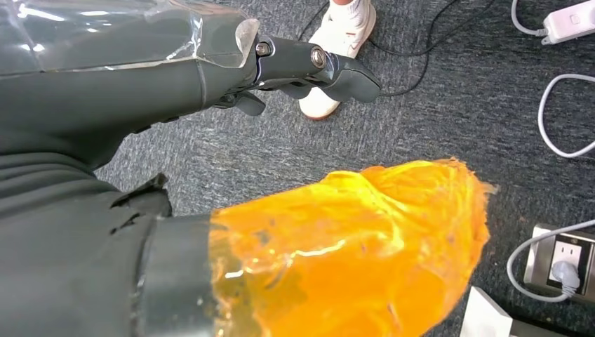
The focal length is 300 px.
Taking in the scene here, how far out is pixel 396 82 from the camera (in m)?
0.65

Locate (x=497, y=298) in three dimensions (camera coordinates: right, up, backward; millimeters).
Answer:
(374, -248, -561)

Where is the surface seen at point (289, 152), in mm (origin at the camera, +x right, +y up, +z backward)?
(-19, 31, -701)

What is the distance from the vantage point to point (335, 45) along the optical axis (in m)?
0.62

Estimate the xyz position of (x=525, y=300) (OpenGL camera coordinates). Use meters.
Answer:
(0.415, -0.246, -0.547)

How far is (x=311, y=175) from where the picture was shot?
681 mm

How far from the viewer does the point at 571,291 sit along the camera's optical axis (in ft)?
1.72

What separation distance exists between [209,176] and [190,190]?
0.207 ft

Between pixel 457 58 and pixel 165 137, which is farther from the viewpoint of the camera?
pixel 165 137

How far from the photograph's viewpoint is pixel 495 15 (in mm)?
593

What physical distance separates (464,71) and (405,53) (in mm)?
123

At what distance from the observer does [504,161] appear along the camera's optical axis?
57.4 centimetres

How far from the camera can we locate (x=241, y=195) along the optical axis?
0.72m

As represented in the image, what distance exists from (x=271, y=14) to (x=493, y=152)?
1.938ft

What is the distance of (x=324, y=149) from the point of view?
67.8cm

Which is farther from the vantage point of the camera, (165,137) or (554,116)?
(165,137)

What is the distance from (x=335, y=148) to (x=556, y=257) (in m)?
0.45

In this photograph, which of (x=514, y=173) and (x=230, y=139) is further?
(x=230, y=139)

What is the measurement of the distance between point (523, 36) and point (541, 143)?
0.21m

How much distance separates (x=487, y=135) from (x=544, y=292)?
0.977 ft

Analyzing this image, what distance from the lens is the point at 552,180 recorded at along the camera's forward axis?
1.806 ft
